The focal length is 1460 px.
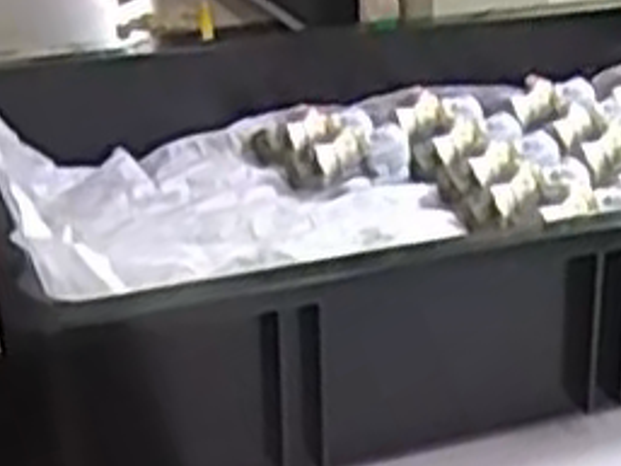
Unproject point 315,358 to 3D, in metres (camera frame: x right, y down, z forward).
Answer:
(0.002, 0.045, 0.530)

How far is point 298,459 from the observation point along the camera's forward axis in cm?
55.6

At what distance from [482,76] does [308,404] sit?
0.329 m

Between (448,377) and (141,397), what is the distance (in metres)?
0.119

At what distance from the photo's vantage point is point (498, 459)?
22.48 inches

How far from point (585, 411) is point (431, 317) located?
9.3cm

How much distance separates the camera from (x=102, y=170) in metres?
0.753

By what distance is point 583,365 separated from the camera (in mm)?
576

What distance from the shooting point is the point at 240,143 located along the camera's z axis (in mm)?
771

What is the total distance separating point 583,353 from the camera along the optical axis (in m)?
0.572

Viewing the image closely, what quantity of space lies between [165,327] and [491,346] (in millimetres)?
133

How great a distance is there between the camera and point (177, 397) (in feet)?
1.695

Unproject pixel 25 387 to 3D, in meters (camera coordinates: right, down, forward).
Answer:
(-0.179, 0.098, 0.953)

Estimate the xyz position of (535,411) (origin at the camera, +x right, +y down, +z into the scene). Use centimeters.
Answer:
(9.0, 7.2, 58.4)

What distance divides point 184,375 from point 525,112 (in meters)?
0.346

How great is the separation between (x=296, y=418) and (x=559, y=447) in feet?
0.362

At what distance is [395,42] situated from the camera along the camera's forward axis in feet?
2.682

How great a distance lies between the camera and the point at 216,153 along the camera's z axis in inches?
30.21
